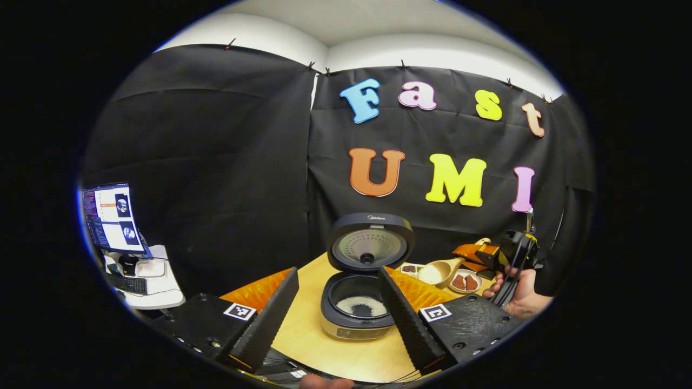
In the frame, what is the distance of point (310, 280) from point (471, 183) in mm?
937

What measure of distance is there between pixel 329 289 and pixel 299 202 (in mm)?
745

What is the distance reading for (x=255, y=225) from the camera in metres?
0.846

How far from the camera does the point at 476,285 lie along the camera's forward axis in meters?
0.476

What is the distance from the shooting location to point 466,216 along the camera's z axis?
0.761 m

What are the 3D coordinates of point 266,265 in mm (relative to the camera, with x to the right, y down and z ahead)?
(-481, 478, 912)

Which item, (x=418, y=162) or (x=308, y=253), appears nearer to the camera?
(x=418, y=162)

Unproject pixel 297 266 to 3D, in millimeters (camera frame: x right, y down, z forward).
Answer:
(-333, 556, 1099)

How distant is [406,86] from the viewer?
2.610 feet

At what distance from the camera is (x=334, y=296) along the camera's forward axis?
16.10 inches

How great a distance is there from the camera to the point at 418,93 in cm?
78.1

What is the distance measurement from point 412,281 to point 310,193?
3.360ft

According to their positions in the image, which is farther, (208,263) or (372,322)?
(208,263)

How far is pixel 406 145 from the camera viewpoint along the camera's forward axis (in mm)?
875

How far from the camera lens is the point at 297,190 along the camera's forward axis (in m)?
1.035

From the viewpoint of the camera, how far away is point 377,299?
18.04 inches

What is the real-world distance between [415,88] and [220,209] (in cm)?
131.7

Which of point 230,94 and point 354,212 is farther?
point 354,212

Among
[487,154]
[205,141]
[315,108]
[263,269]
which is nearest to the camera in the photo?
[205,141]

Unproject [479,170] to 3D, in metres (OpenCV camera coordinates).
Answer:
(0.719, -0.157, 0.712)

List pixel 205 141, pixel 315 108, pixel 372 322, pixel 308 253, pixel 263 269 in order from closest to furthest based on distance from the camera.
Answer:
1. pixel 372 322
2. pixel 205 141
3. pixel 263 269
4. pixel 315 108
5. pixel 308 253

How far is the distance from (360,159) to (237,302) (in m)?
0.972

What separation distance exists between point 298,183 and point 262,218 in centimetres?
32.9
